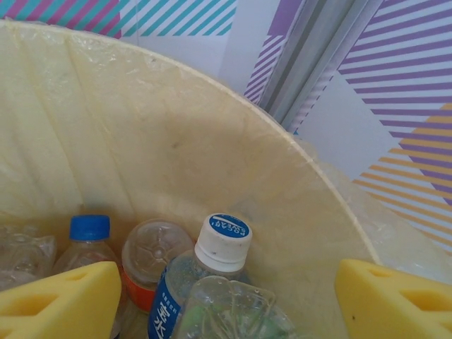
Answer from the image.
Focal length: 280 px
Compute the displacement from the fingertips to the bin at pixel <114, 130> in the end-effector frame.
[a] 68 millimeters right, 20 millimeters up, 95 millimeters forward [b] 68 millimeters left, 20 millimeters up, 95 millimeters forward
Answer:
b
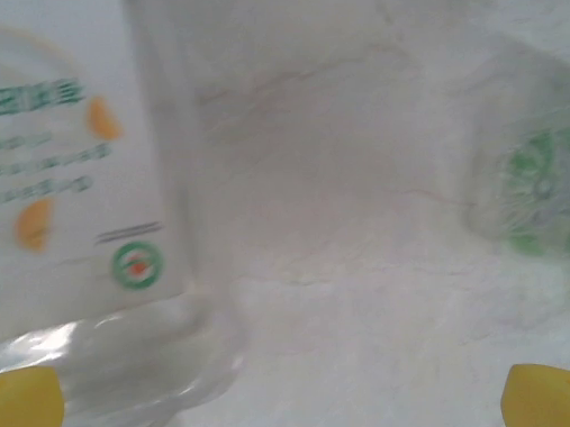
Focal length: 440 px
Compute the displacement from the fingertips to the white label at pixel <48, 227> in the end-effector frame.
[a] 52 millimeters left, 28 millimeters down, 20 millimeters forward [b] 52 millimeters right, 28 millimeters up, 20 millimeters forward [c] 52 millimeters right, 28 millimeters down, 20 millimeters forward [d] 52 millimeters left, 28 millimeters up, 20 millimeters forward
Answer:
d
